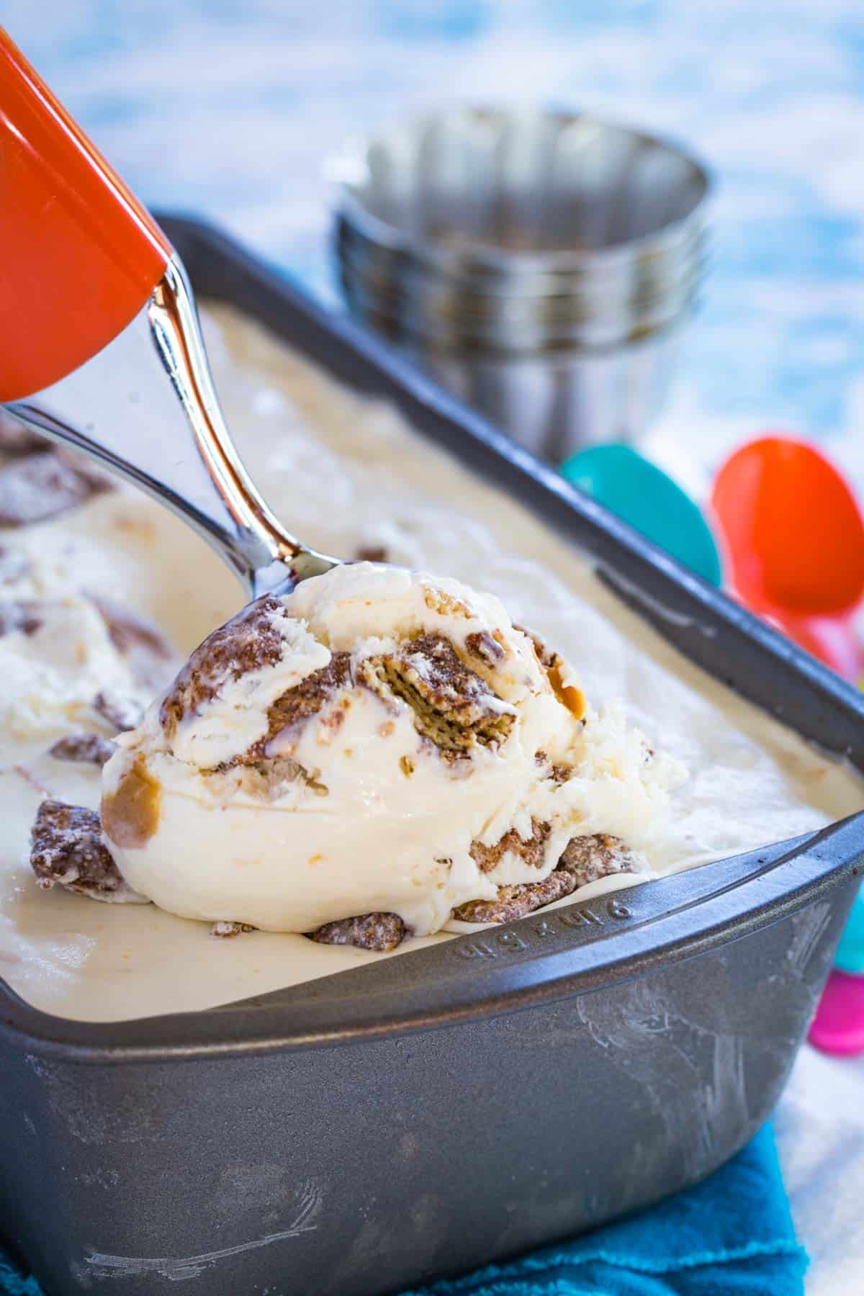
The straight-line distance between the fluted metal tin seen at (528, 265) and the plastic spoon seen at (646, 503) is 2.5in.
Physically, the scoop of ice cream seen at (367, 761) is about 2.9in in length.
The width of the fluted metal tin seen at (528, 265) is 3.2in.
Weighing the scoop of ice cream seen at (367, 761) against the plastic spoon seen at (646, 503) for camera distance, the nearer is the scoop of ice cream.
